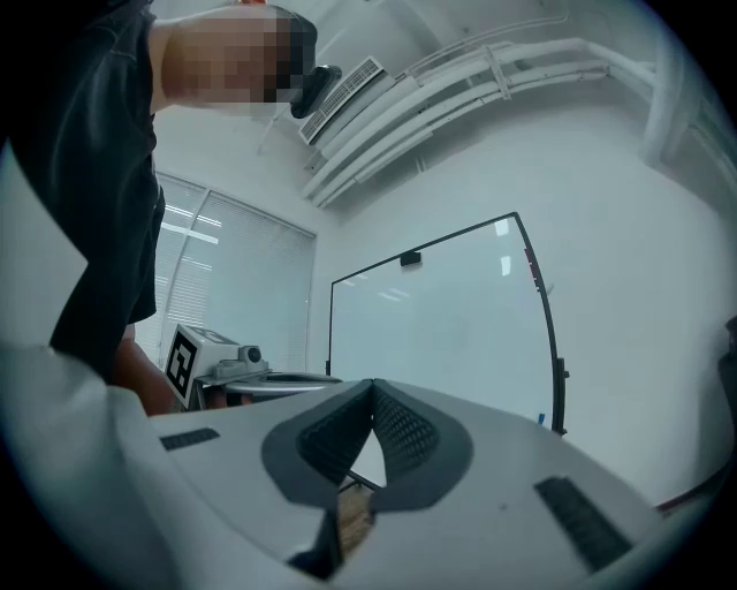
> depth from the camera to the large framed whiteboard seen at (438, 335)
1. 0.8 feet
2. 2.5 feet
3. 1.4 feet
2
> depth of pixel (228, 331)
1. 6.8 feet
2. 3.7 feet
2
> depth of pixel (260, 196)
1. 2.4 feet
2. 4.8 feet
2
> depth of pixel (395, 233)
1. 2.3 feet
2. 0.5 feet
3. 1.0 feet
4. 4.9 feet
4
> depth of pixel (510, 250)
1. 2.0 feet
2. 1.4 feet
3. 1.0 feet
1
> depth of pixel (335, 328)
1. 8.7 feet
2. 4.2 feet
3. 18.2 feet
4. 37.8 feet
2
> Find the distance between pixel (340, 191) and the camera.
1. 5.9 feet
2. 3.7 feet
1
